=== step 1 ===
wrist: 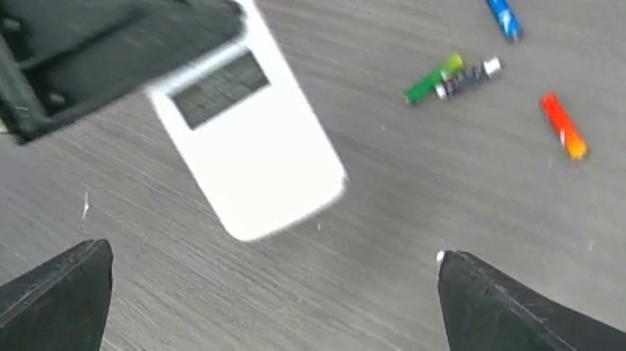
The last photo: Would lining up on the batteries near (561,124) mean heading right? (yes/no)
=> yes
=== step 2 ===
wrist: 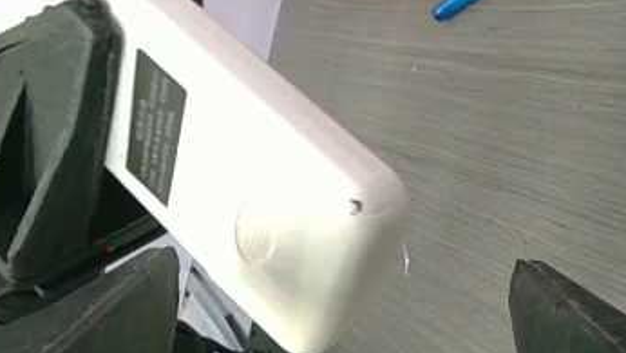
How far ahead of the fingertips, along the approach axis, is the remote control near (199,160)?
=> around 19 mm
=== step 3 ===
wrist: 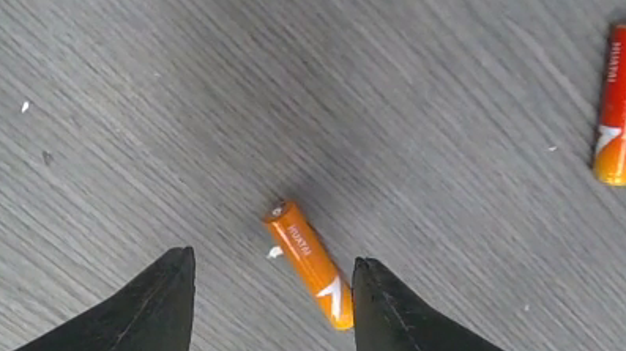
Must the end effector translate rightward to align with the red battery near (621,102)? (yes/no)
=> yes
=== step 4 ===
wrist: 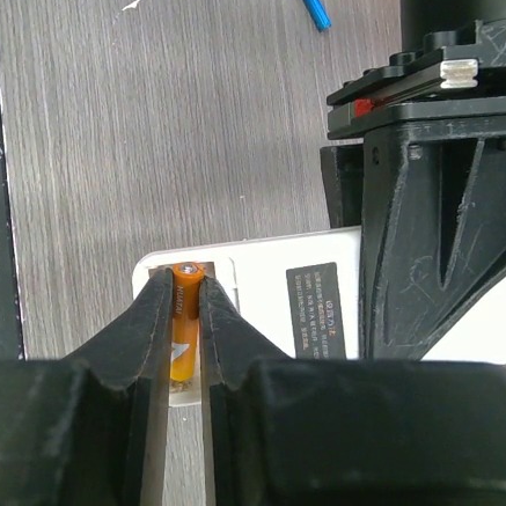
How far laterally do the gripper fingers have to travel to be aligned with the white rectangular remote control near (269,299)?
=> 27 mm to the right
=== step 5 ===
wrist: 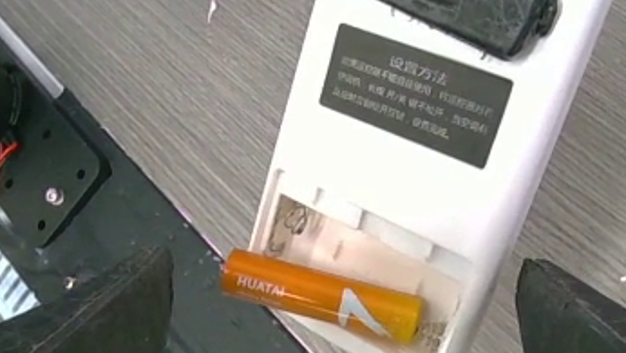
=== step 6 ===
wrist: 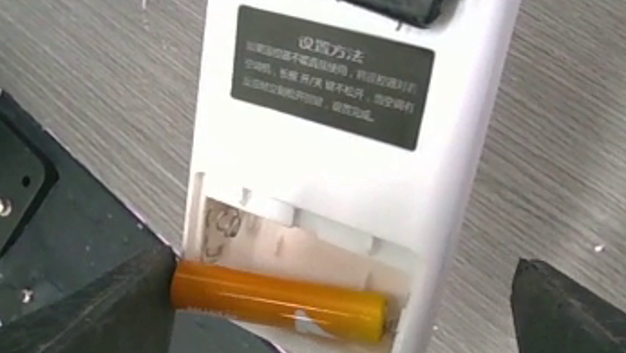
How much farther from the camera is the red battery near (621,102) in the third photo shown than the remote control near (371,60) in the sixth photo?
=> 46 mm
